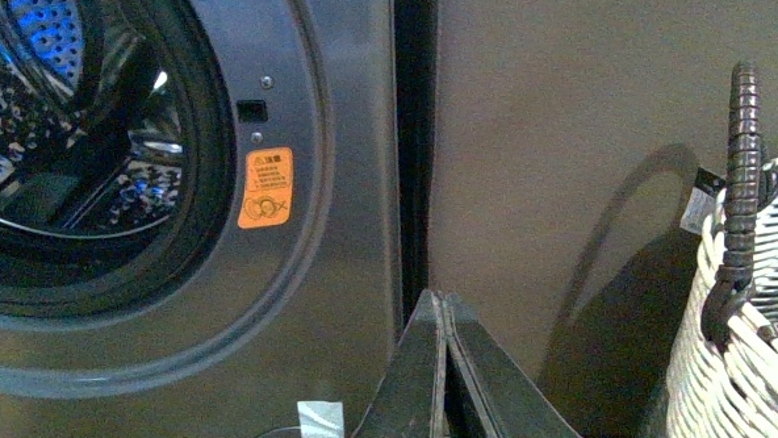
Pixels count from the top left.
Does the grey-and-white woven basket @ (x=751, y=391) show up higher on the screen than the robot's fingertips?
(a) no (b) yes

a

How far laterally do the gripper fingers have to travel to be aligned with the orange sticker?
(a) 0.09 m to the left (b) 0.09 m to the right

a

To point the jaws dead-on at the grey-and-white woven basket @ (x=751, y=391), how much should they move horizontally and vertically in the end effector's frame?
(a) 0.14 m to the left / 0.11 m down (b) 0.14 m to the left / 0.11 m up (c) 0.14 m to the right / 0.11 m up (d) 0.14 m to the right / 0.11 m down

d

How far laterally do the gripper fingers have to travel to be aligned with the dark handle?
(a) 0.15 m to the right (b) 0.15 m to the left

a

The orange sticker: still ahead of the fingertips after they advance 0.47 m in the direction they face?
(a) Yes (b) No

b

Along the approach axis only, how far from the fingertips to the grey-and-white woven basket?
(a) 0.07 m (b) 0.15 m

a

